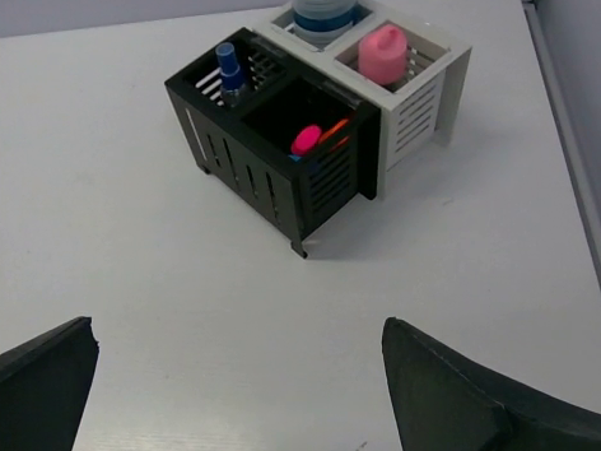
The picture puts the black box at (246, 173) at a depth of 48.0cm.
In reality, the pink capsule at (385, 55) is 4.3cm wide.
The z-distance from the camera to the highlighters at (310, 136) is 42.8cm.
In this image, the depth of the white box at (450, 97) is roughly 48.6cm.
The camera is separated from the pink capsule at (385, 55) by 43.0cm.
